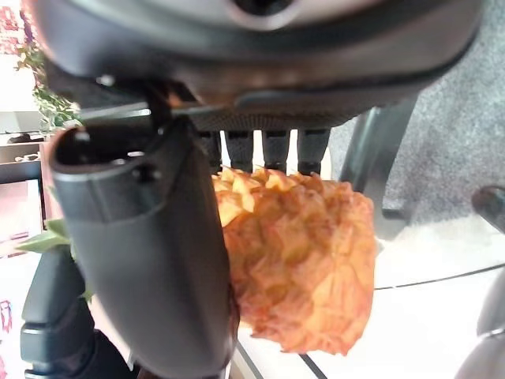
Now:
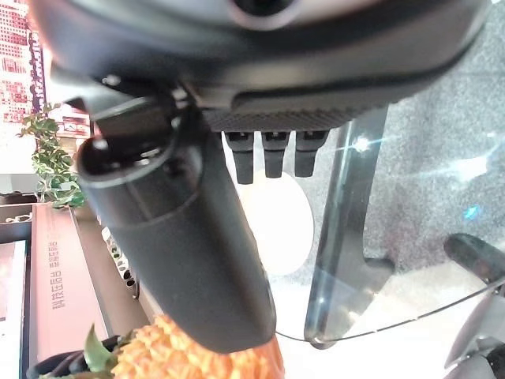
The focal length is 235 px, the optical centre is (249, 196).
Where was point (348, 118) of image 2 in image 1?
on the gripper
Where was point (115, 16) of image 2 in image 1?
on the gripper
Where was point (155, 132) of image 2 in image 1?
on the gripper
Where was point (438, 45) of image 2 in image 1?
on the gripper
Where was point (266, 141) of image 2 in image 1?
on the gripper
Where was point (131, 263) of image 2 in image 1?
on the gripper
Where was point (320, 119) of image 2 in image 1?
on the gripper
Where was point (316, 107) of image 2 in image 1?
on the gripper
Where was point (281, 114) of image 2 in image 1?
on the gripper
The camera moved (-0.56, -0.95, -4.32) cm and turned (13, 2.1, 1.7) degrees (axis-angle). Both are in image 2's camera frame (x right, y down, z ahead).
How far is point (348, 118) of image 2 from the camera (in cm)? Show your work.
In image 1: it moves with the camera, so can't triangulate
Estimated depth ≈ 7.4 cm
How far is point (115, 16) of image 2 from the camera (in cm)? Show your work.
In image 1: it moves with the camera, so can't triangulate
Estimated depth ≈ 3.7 cm
